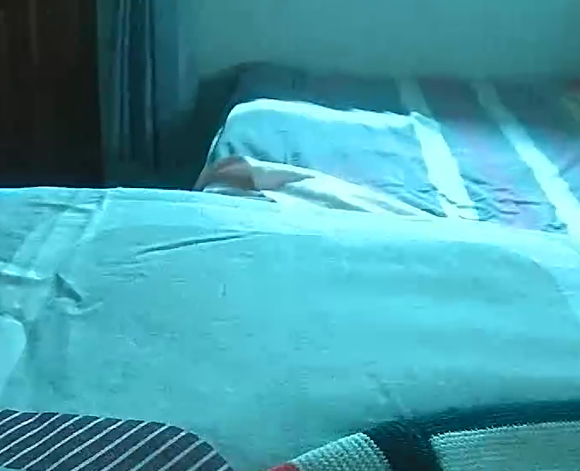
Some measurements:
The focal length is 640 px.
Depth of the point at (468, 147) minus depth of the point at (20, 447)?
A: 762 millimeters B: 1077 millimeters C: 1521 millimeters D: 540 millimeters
B
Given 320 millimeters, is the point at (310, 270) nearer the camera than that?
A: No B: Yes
B
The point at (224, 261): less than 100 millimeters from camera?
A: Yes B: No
B
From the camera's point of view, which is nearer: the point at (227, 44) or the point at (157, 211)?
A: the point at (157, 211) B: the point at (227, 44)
A
